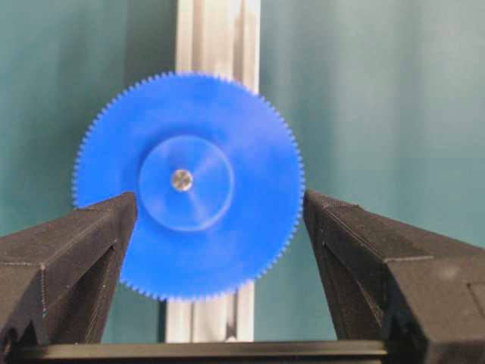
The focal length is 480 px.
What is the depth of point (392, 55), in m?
0.373
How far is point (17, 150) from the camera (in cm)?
36.6
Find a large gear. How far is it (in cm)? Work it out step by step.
Position in the image: (206, 153)
Opposite edges: (133, 86), (251, 279)
Span in pixels = √((251 − 133)² + (279 − 86)²) = 226 px
True span ≈ 14.7 cm
Distance = focal length × true span / span in pixels = 480 × 14.7 / 226 = 31.2 cm
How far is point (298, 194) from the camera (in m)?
0.310
